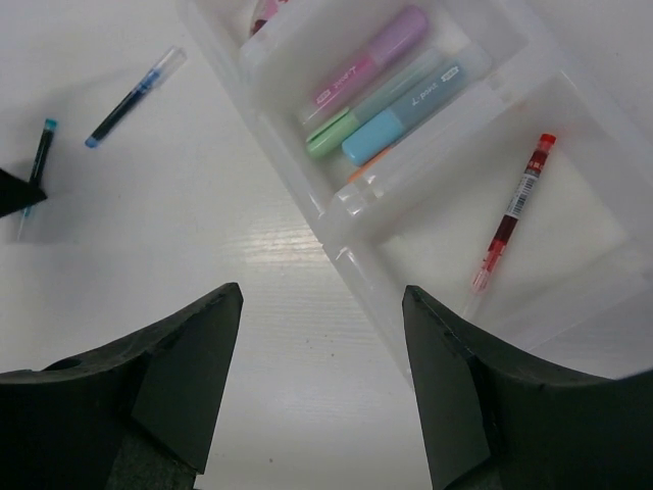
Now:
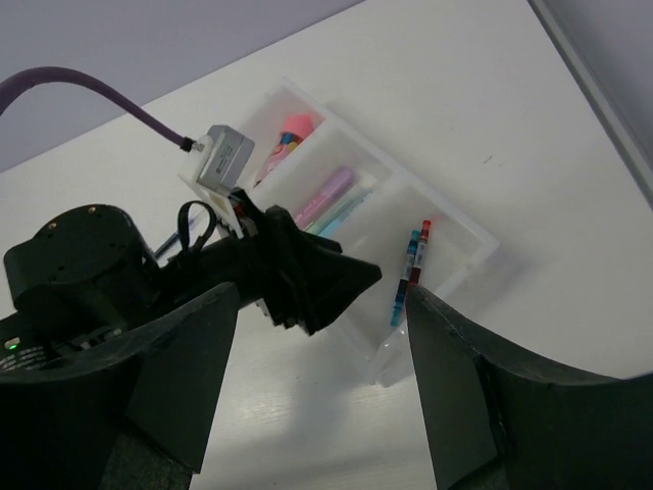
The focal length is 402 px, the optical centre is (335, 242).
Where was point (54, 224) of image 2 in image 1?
moved
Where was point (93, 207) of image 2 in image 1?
moved
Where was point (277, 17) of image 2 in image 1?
out of view
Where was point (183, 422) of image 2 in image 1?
on the gripper
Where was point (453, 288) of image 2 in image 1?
[607, 306]
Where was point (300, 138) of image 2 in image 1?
out of view
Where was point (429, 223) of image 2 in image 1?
[551, 139]
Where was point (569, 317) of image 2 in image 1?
out of view
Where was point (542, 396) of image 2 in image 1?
on the gripper
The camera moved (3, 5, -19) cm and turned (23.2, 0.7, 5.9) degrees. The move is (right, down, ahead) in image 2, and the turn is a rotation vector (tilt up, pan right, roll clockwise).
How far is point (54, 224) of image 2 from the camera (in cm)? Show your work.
Match in image 1: it moved, so can't triangulate
Estimated depth ≈ 22.4 cm
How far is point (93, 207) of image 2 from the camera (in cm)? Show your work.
Match in image 1: it moved, so can't triangulate
Estimated depth ≈ 23.0 cm
